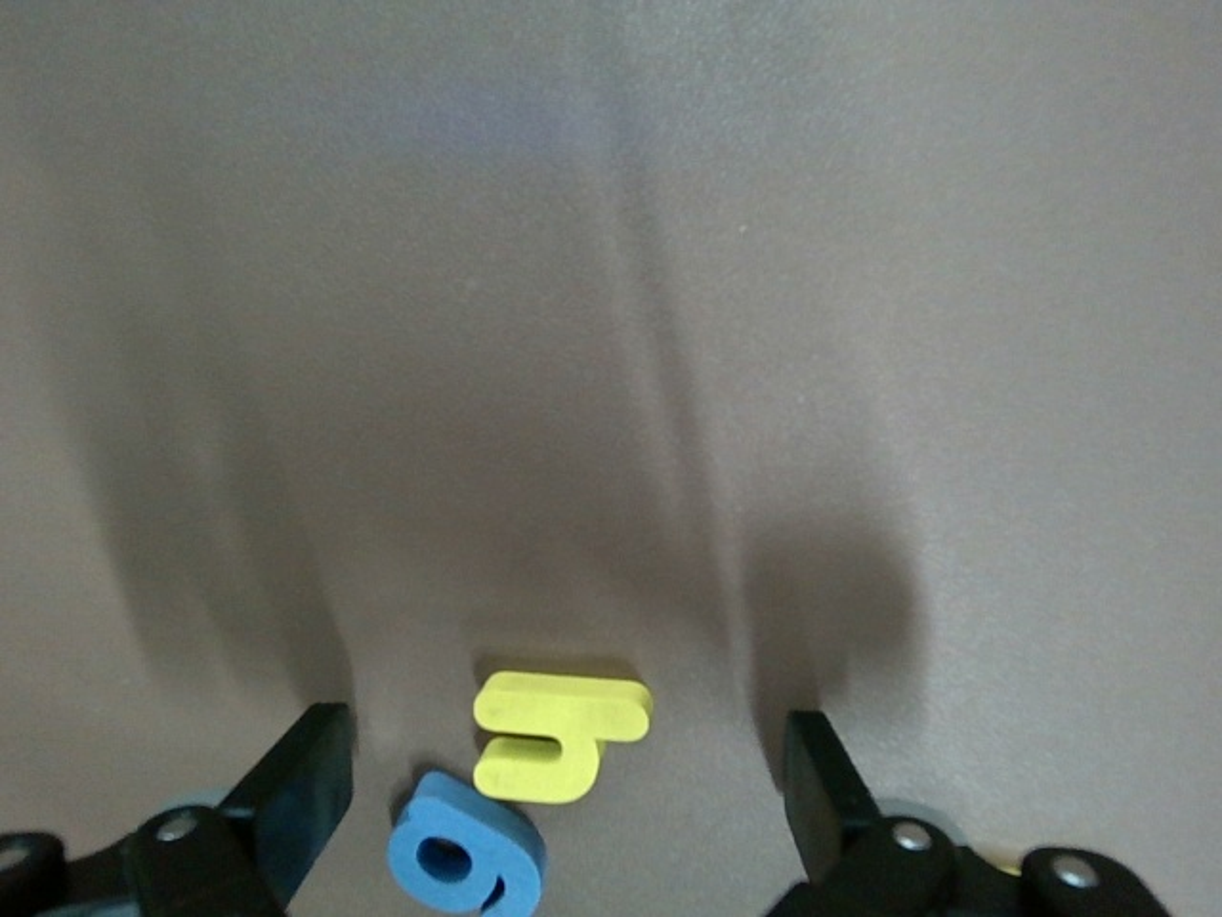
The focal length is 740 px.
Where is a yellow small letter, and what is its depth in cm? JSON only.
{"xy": [541, 772], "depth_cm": 14.2}
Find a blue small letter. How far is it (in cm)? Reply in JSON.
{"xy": [468, 864], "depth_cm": 15.2}
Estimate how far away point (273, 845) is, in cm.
11.7
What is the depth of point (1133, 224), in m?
0.121
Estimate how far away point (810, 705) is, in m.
0.142
